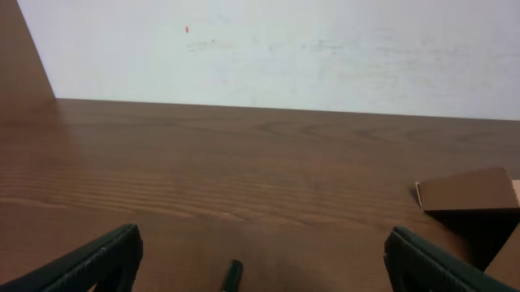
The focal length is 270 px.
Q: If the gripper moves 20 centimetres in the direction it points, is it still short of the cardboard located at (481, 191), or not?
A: no
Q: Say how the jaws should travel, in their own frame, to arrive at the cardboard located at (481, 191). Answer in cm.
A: right: 21.4 centimetres, down: 7.9 centimetres, forward: 14.0 centimetres
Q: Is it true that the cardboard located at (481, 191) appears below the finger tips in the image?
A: no
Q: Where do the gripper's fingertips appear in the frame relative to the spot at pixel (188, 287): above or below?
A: above
